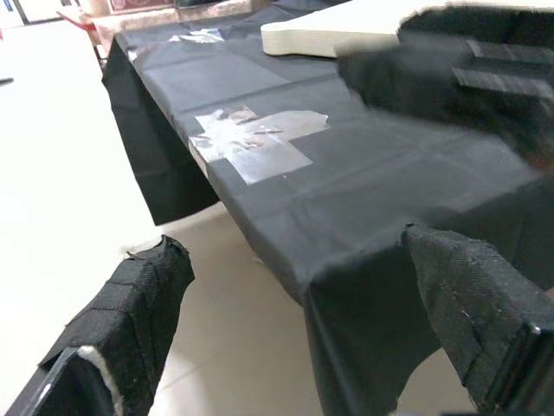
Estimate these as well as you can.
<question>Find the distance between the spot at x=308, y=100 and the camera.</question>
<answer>~38.0 cm</answer>
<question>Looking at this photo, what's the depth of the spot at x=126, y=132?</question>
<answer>~86.5 cm</answer>
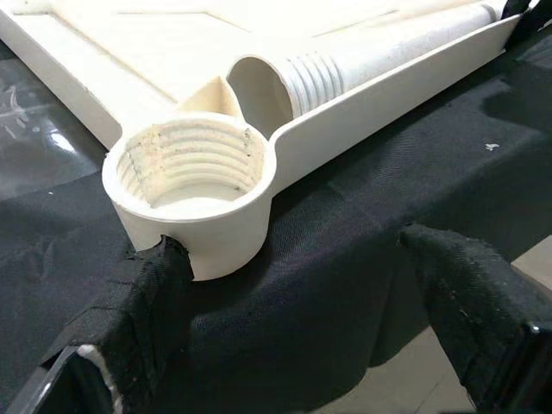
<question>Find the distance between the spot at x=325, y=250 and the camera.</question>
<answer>~13.9 cm</answer>
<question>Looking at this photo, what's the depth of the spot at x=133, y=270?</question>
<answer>~7.7 cm</answer>
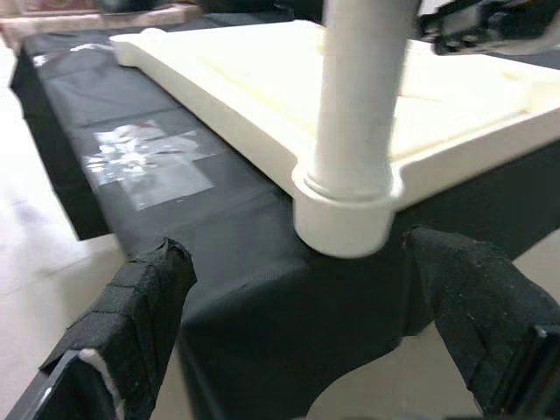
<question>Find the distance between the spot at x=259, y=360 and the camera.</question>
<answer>~19.3 cm</answer>
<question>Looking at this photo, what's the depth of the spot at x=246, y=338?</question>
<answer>~18.5 cm</answer>
